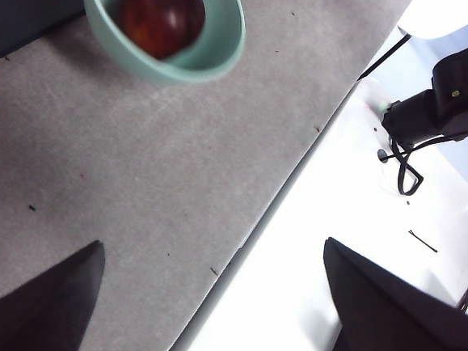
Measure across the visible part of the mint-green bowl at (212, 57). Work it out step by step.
Real span: about 12.2 cm
Edges: (90, 24), (244, 24)
Span in pixels = 244 - 90 = 154 px
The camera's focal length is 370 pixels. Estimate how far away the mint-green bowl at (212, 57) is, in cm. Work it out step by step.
Depth = focal length * real span / span in pixels = 370 * 12.2 / 154 = 29.3 cm
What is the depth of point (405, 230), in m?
0.47
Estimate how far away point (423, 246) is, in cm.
48.3
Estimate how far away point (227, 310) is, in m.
0.33
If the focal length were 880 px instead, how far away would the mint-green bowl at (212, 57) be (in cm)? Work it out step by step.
Depth = focal length * real span / span in pixels = 880 * 12.2 / 154 = 69.7 cm
